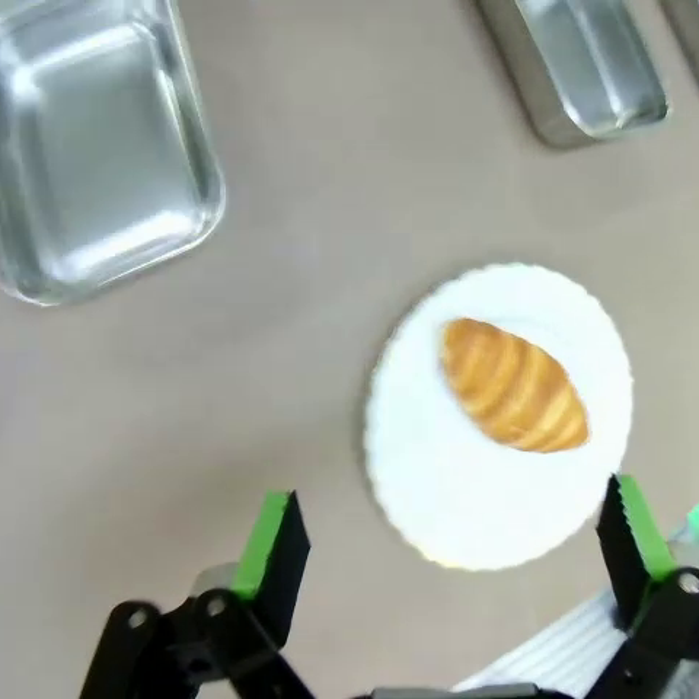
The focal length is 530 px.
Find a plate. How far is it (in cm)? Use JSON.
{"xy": [478, 503], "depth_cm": 36.8}
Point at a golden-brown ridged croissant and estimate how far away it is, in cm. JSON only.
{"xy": [514, 389], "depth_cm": 33.1}
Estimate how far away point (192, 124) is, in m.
0.254
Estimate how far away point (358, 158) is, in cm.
33.2
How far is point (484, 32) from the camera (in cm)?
36.3
